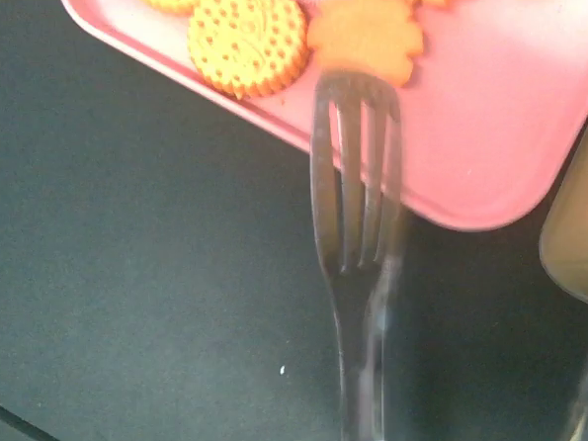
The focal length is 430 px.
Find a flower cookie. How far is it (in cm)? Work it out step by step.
Pixel: (365, 31)
Endpoints: (310, 22), (423, 48)
Span in pixels = √((423 − 310)² + (48 − 22)²) = 116 px
Real span ≈ 4.5 cm
Distance from the camera = focal length × real span / span in pixels = 430 × 4.5 / 116 = 16.7 cm
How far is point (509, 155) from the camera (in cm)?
17.0
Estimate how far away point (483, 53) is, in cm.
17.5
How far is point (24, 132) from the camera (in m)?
0.179
